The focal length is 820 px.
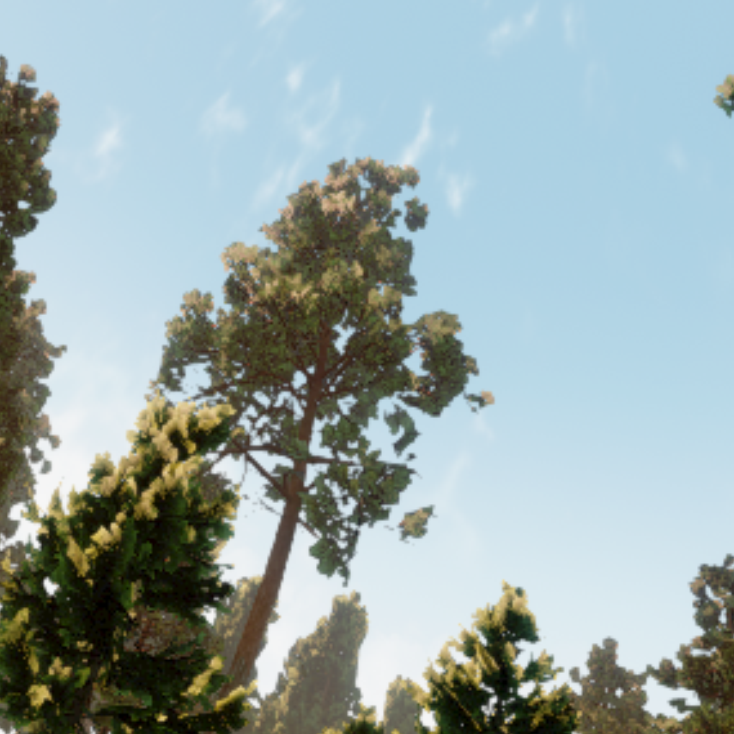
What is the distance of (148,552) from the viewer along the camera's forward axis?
16.2m

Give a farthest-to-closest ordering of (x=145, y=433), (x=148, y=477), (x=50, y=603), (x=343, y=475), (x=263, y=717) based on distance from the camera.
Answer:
(x=263, y=717)
(x=343, y=475)
(x=145, y=433)
(x=148, y=477)
(x=50, y=603)

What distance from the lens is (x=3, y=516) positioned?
225 ft

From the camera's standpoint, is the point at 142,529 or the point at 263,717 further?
the point at 263,717

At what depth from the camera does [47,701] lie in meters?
14.7

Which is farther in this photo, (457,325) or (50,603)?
(457,325)

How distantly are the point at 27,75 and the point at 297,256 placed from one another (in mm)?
29578

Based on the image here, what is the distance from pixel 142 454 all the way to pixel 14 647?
5157mm

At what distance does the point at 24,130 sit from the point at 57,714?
32.2 metres

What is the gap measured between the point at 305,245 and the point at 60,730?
47.9 metres

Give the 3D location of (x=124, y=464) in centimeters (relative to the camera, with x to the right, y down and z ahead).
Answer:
(-545, 212, 1780)

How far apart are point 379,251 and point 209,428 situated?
161 ft

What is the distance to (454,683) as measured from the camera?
52.0 ft

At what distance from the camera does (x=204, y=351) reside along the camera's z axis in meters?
56.5

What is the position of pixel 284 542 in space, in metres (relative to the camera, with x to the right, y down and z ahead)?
(-5.61, 10.60, 52.09)

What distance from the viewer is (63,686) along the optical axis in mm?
14270

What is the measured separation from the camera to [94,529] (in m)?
18.0

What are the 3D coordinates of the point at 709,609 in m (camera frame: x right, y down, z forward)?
(17.87, 12.82, 50.73)

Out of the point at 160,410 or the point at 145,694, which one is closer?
the point at 145,694

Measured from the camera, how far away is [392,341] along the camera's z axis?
176 ft

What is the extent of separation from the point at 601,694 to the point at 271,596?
35.6 metres

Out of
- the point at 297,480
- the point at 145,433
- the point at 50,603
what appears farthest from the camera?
the point at 297,480

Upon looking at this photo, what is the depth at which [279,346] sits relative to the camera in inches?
2291
